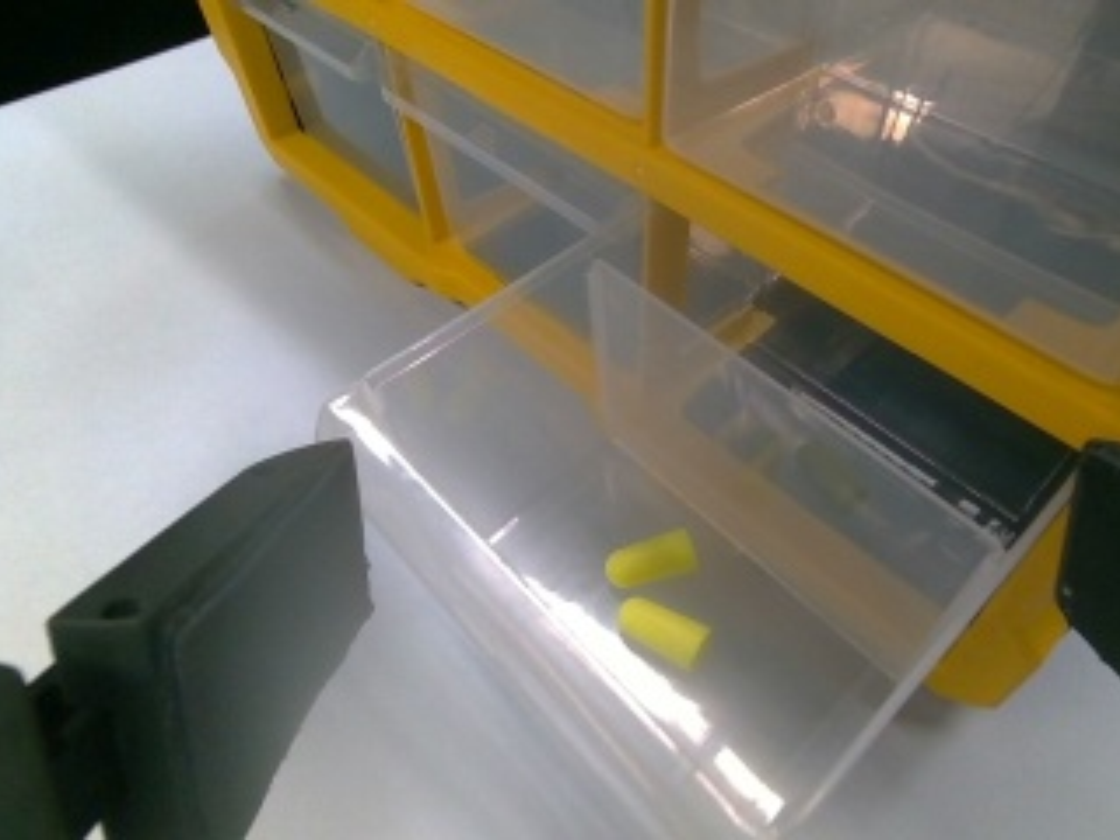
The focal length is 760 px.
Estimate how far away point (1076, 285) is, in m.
0.129
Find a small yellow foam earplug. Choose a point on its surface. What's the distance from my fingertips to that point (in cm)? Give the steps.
Where the fingertips would meet: pixel (703, 463), depth: about 11.2 cm
Small yellow foam earplug: pixel (656, 628), depth: about 19.7 cm
Ahead = object depth - fingertip depth = 19.7 - 11.2 = 8.5 cm
Right of the fingertips: about -0.5 cm
Down from the fingertips: about 4.8 cm
Total distance = sqrt(ahead^2 + right^2 + down^2) = sqrt(8.5^2 + (-0.5)^2 + 4.8^2) = 9.8 cm
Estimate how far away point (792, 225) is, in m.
0.166
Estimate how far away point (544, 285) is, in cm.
18.2
